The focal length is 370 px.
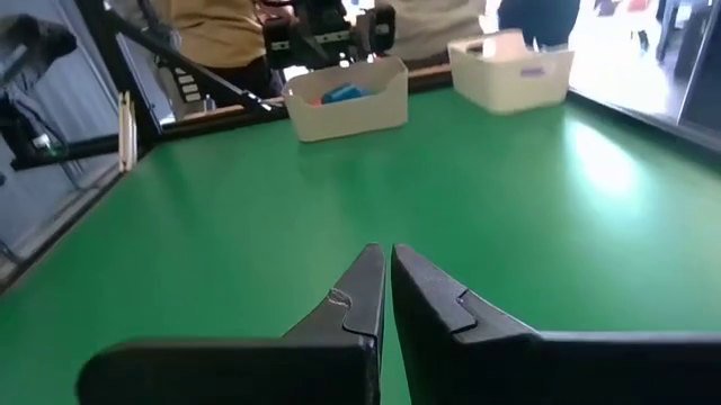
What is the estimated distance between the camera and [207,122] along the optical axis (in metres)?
0.72

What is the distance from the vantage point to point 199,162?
1.932 feet

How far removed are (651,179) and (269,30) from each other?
0.48 m

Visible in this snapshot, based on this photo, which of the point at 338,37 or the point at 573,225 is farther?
the point at 338,37

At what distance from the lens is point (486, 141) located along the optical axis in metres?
0.49

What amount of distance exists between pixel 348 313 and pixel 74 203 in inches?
24.33

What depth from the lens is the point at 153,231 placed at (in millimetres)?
425

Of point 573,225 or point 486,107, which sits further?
point 486,107

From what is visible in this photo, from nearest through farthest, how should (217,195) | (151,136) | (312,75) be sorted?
(217,195) < (312,75) < (151,136)

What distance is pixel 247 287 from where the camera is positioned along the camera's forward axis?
12.54 inches

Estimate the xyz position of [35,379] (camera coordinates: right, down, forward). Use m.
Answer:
(-0.241, 0.132, 0.269)

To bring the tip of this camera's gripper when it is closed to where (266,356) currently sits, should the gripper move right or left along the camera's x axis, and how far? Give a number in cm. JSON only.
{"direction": "left", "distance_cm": 1.9}

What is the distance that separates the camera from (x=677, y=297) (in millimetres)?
243

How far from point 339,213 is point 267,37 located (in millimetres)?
276

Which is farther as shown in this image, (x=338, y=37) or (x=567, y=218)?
(x=338, y=37)

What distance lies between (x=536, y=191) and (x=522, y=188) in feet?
0.05

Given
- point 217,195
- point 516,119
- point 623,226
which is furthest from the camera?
point 516,119

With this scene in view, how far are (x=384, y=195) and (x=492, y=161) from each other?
14.0cm

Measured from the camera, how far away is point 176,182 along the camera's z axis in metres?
0.53

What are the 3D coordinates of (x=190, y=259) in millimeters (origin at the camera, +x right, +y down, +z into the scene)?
(-170, 57, 366)

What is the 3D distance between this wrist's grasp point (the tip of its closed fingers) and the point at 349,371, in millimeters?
76

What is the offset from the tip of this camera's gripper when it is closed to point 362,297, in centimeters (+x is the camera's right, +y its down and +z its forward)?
(-1.0, 0.0, -3.8)

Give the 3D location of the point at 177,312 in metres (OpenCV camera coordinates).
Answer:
(-0.153, 0.093, 0.305)

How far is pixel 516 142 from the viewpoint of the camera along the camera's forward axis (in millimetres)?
471

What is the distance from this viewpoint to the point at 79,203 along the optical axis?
20.64 inches

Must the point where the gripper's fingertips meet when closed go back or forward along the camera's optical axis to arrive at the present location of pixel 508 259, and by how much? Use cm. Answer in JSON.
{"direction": "forward", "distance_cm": 18.8}

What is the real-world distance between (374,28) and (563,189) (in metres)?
0.33
